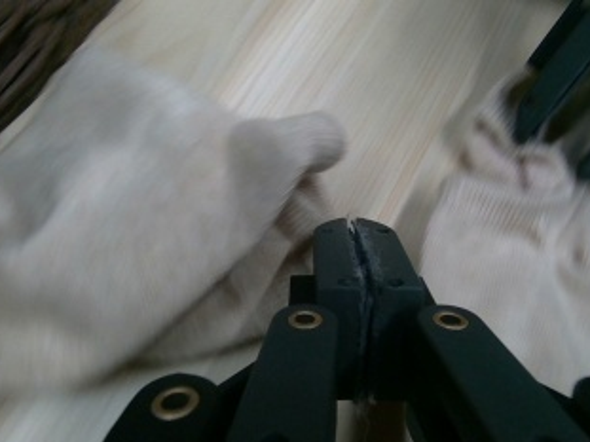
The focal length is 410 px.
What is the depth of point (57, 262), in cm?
9.8
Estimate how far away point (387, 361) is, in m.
0.076
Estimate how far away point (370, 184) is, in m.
0.125
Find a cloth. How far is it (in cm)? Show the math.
Location: (120, 232)
Edge pixels: (128, 63), (128, 361)
Span in pixels = 361 - 63 = 298 px
True span ≈ 7.2 cm
Distance from the camera = focal length · true span / span in pixels = 410 · 7.2 / 298 = 9.9 cm
